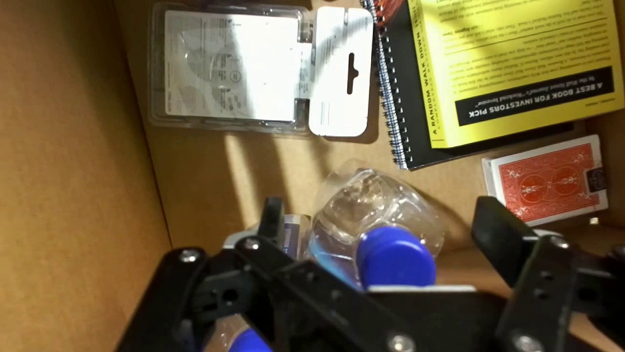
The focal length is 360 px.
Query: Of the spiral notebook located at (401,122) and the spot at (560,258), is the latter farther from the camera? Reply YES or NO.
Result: NO
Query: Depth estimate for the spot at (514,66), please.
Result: The depth is 26.9 cm.
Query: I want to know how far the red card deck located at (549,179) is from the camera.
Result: The red card deck located at (549,179) sits about 30.3 cm away.
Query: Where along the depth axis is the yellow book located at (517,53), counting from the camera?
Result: It's about 26.8 cm away.
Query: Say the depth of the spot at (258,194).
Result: 31.7 cm from the camera.
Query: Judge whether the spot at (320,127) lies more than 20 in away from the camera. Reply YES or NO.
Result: NO
